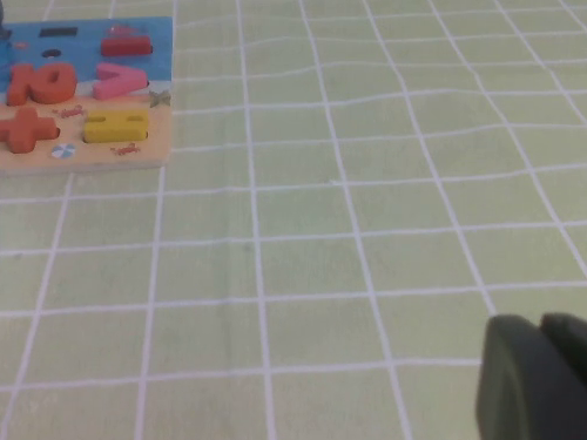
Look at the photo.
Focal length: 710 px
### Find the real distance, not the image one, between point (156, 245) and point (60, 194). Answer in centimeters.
Around 6.8 centimeters.

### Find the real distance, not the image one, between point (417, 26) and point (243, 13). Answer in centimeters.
Around 12.6 centimeters.

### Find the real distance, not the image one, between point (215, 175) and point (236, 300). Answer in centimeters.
Around 9.3 centimeters.

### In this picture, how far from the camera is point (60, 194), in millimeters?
360 millimeters from the camera.

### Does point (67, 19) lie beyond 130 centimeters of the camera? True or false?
false

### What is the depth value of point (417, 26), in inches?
Looks like 20.0 inches.

